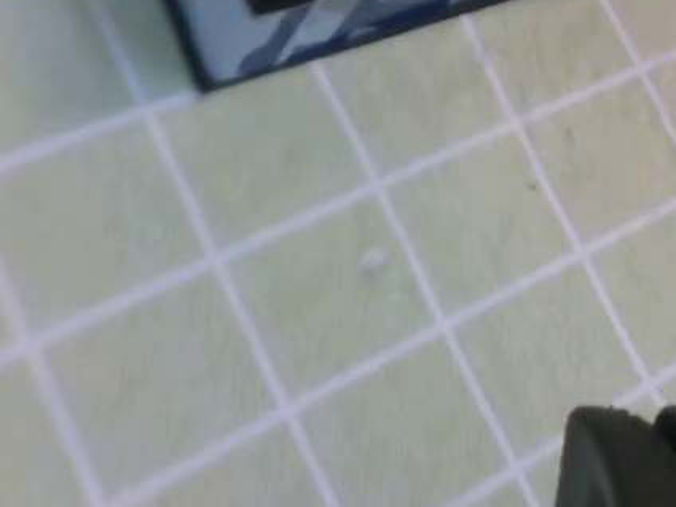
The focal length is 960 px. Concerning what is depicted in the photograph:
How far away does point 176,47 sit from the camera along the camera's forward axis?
0.25m

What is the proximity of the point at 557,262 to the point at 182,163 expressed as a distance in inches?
4.09

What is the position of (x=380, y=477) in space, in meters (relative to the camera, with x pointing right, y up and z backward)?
(0.010, -0.054, -0.233)

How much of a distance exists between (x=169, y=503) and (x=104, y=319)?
45 mm

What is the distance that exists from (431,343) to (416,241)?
0.03 metres

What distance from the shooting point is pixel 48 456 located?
0.687 ft

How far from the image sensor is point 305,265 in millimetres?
241

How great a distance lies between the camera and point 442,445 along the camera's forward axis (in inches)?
9.46

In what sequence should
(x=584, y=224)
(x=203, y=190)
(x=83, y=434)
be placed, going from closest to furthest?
(x=83, y=434) < (x=203, y=190) < (x=584, y=224)

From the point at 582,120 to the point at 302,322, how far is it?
103mm

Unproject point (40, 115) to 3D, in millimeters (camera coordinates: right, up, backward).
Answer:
(-72, 33, -229)

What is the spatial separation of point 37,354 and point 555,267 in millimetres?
137

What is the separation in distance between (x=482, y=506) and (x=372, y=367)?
0.04 m

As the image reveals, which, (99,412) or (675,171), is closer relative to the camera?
(99,412)

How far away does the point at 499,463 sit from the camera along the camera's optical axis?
0.24 m

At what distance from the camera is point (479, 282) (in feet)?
0.84

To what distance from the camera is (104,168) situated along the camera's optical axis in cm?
23.1

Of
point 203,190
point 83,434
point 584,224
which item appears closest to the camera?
point 83,434

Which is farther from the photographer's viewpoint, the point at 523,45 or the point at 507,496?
the point at 523,45

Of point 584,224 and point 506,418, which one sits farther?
point 584,224

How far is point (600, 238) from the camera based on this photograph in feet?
0.89

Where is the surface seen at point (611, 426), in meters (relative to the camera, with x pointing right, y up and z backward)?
(0.029, -0.019, -0.106)

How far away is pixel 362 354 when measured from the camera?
24.0cm
